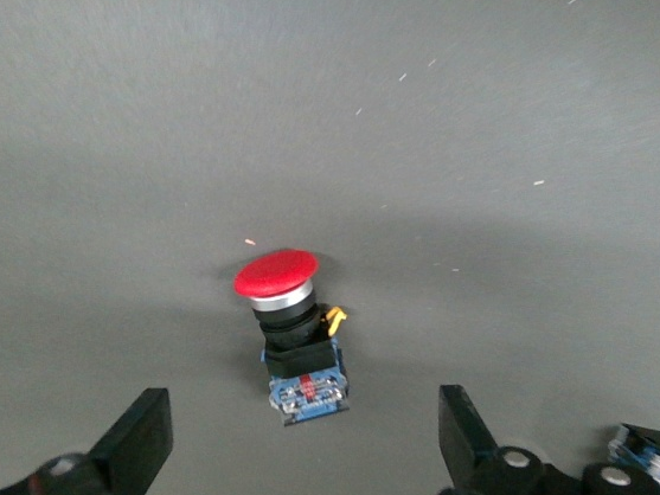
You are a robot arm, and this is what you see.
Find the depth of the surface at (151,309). 23.2cm.
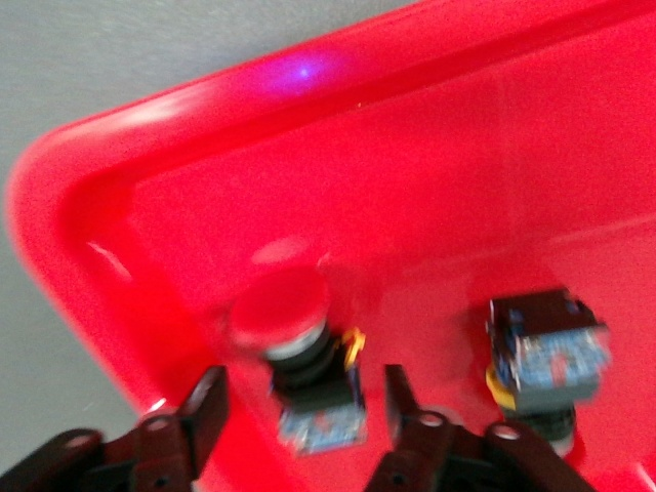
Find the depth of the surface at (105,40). 12.3cm.
